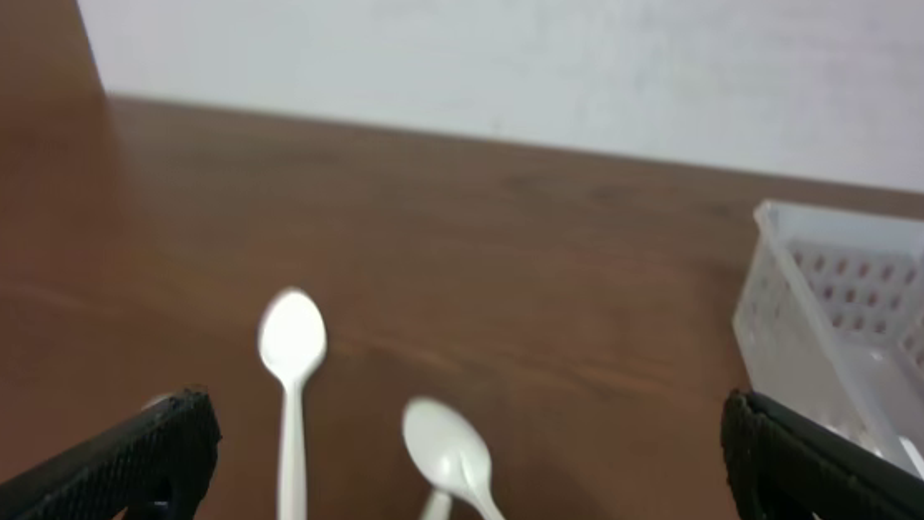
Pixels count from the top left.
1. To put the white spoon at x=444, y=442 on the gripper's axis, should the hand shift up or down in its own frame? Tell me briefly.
Go down.
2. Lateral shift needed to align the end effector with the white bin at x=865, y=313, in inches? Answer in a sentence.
The arm's lateral step to align the jaws with the white bin is 10.0 inches right.
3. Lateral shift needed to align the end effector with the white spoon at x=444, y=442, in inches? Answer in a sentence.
The arm's lateral step to align the jaws with the white spoon at x=444, y=442 is 0.4 inches left.
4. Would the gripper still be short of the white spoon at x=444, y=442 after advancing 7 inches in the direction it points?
No.
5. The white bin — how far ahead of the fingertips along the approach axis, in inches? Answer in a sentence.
The gripper's remaining advance to be level with the white bin is 8.3 inches.
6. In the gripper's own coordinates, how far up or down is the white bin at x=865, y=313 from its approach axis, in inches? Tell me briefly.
Move the gripper 4.9 inches down.
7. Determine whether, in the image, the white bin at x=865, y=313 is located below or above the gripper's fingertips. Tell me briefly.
In the image, the white bin at x=865, y=313 is above the gripper's fingertips.
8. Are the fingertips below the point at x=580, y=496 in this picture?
No.
